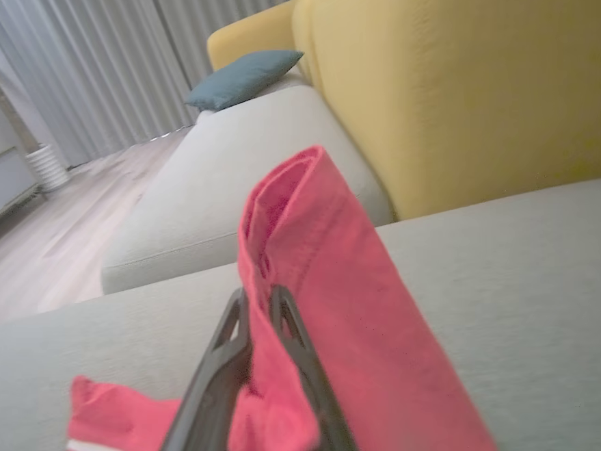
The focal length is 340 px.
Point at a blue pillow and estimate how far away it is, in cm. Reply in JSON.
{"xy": [236, 83], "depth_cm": 147.0}
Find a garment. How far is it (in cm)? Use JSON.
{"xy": [312, 250], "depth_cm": 12.3}
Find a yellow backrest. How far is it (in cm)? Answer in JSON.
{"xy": [491, 91], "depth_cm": 37.5}
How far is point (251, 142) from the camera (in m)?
0.852
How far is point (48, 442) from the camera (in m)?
0.273
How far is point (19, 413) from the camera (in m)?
0.315
